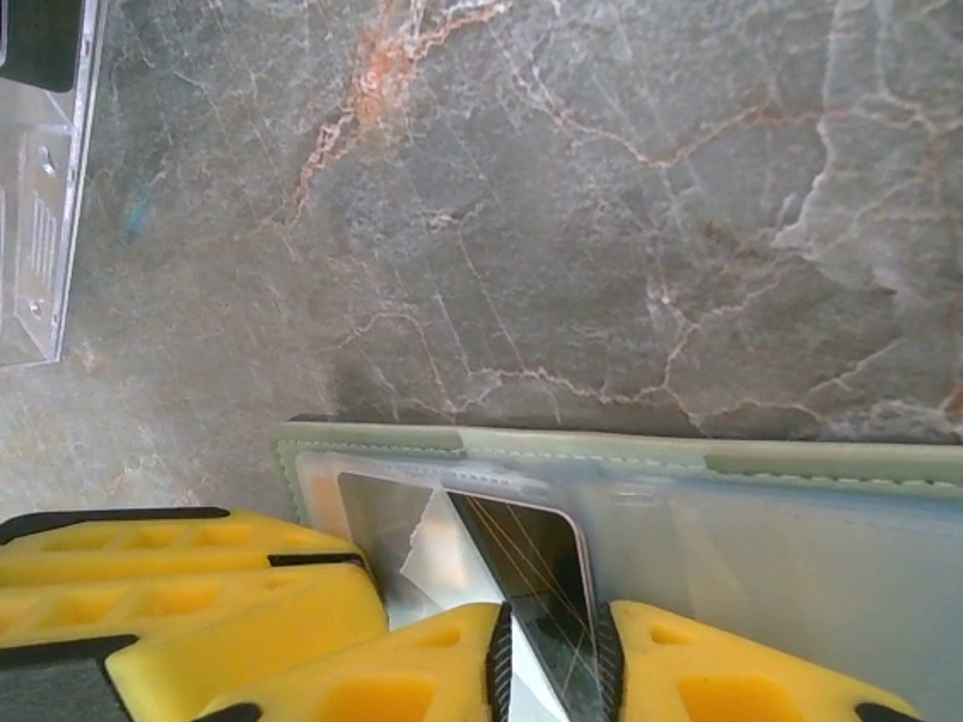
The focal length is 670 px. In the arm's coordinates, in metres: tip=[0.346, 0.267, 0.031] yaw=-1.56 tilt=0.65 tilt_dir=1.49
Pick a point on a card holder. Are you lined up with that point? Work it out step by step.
Card holder: pixel (683, 451)
Going straight down, the gripper lands at: (592, 596)
Gap right in the image ~ 0.011 m
Gap up in the image ~ 0.027 m
Image right, in the arm's axes = (cos(yaw), sin(yaw)) = (cos(-1.56), sin(-1.56)) = (0.011, -1.000)
Image up, in the arm's axes = (-sin(yaw), cos(yaw)) = (1.000, 0.011)
Move = gap right * image right + gap up * image up = 0.011 * (0.011, -1.000) + 0.027 * (1.000, 0.011) = (0.027, -0.011) m
Goal = tip + move = (0.346, 0.267) + (0.027, -0.011) = (0.373, 0.256) m
Length of the move = sqrt(0.027**2 + (-0.011)**2) = 0.029 m
Lined up (within 0.02 m)? 0.029 >= 0.02, so no
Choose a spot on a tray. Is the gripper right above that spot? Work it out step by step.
Tray: pixel (33, 164)
Going straight down, the gripper lands at: (592, 596)
Gap right in the image ~ -0.167 m
Gap up in the image ~ 0.053 m
Image right, in the arm's axes = (cos(yaw), sin(yaw)) = (cos(-1.56), sin(-1.56)) = (0.011, -1.000)
Image up, in the arm's axes = (-sin(yaw), cos(yaw)) = (1.000, 0.011)
Move = gap right * image right + gap up * image up = -0.167 * (0.011, -1.000) + 0.053 * (1.000, 0.011) = (0.051, 0.168) m
Goal = tip + move = (0.346, 0.267) + (0.051, 0.168) = (0.397, 0.435) m
Length of the move = sqrt(0.051**2 + 0.168**2) = 0.176 m
Lined up (within 0.02 m)? 0.176 >= 0.02, so no
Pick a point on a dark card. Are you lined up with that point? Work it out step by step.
Dark card: pixel (536, 565)
Going straight down, the gripper lands at: (592, 596)
Gap right in the image ~ -0.010 m
Gap up in the image ~ 0.000 m
Image right, in the arm's axes = (cos(yaw), sin(yaw)) = (cos(-1.56), sin(-1.56)) = (0.011, -1.000)
Image up, in the arm's axes = (-sin(yaw), cos(yaw)) = (1.000, 0.011)
Move = gap right * image right + gap up * image up = -0.010 * (0.011, -1.000) + 0.000 * (1.000, 0.011) = (0.000, 0.010) m
Goal = tip + move = (0.346, 0.267) + (0.000, 0.010) = (0.346, 0.277) m
Length of the move = sqrt(0.000**2 + 0.010**2) = 0.010 m
Lined up (within 0.02 m)? 0.010 < 0.02, so yes
